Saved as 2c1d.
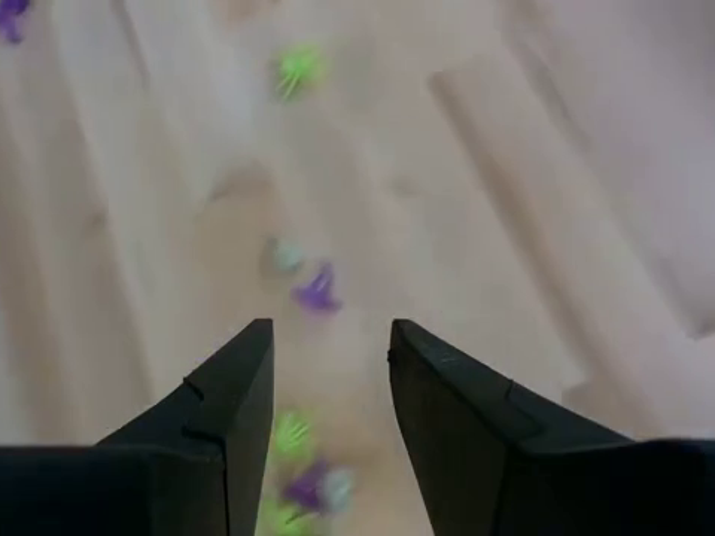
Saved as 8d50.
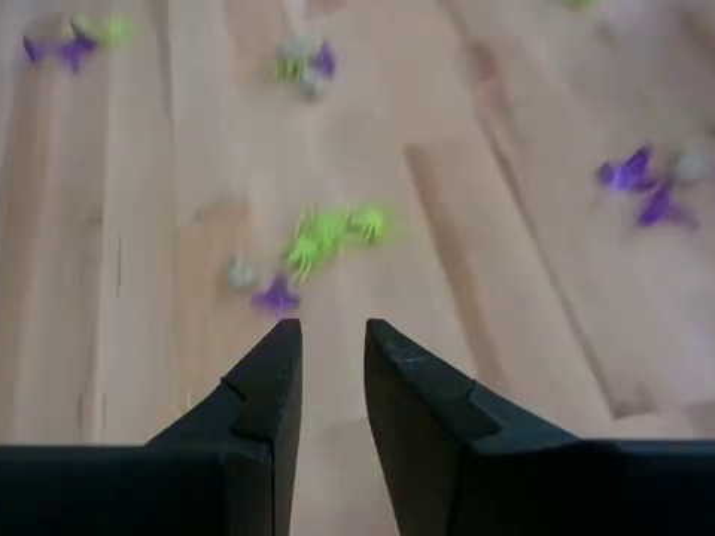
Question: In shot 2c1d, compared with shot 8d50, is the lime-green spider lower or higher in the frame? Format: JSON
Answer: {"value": "higher"}

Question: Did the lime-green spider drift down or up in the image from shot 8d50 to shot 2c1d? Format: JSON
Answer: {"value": "up"}

